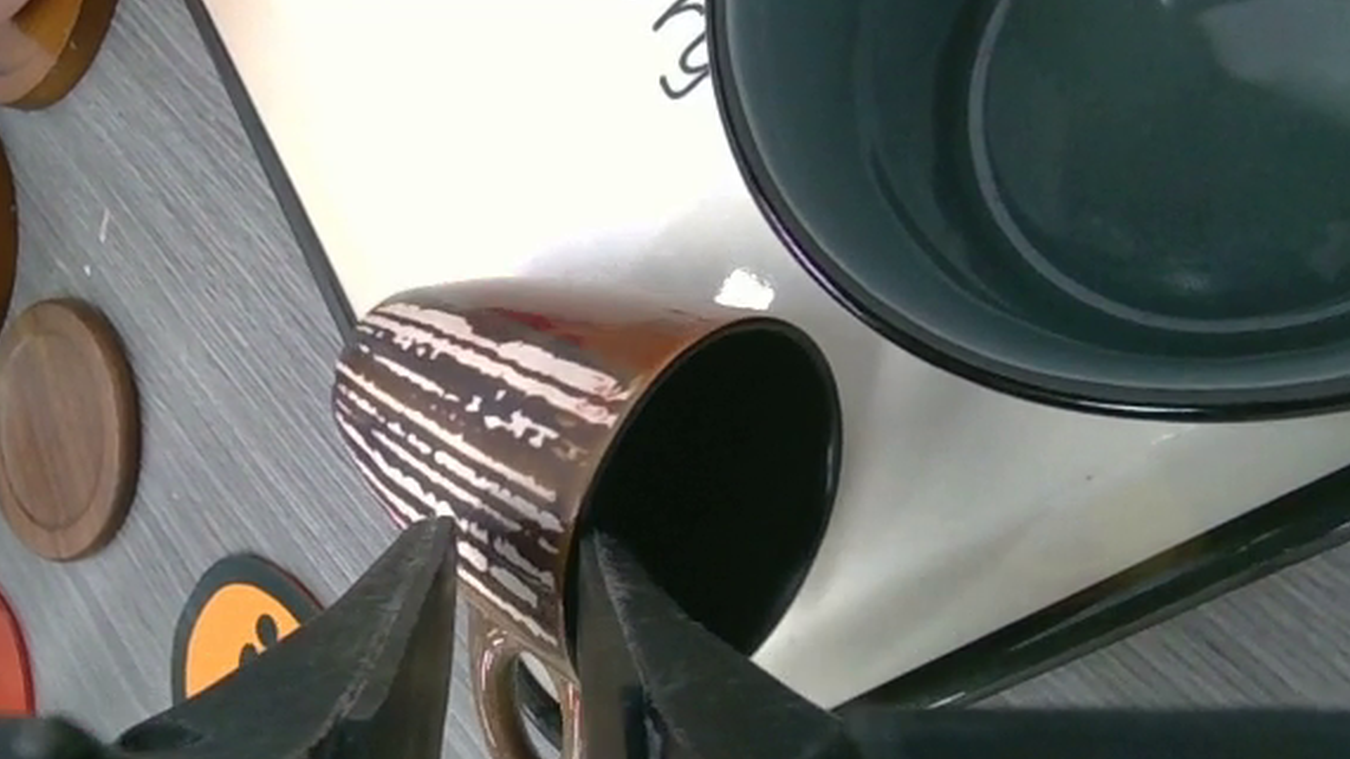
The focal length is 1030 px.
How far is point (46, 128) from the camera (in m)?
0.354
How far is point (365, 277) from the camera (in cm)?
25.3
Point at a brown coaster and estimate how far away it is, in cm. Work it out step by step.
Position in the image: (60, 388)
Edges: (61, 301), (61, 559)
Size in the image = 559 - 301 = 258 px
Physical size ≈ 8.7 cm
Distance = focal length × physical size / size in the image = 1030 × 8.7 / 258 = 34.7 cm
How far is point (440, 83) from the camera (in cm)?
24.4
